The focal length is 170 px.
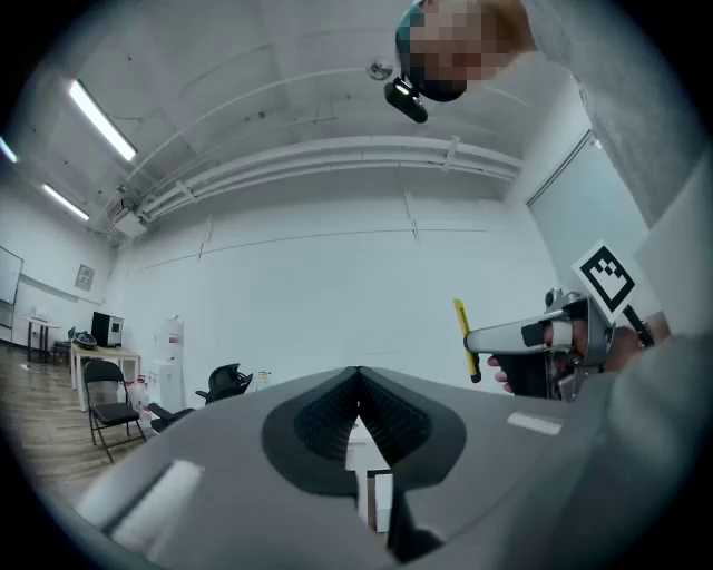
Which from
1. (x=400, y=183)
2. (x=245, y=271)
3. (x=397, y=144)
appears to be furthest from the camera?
(x=400, y=183)

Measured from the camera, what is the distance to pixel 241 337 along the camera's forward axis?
1.279m

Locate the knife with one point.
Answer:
[464,337]

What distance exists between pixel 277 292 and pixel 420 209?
1606 mm

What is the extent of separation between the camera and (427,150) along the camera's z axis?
1280 mm

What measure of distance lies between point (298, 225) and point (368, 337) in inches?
50.00

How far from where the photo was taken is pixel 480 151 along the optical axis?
1.131 m

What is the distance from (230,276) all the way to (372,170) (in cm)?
200.3

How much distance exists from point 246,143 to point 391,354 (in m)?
2.656

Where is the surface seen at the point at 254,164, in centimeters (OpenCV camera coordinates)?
(-98.1, -115.3, 126.8)

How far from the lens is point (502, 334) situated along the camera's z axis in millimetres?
128

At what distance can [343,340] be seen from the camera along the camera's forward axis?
1.245 metres

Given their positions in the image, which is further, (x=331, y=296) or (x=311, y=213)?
(x=311, y=213)

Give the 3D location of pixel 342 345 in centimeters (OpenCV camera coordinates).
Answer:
(-10.6, 47.7, 123.3)

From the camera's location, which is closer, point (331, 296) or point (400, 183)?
point (331, 296)

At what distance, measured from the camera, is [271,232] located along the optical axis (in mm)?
1601

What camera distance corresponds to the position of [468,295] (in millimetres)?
1292

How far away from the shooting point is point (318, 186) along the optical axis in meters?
1.773
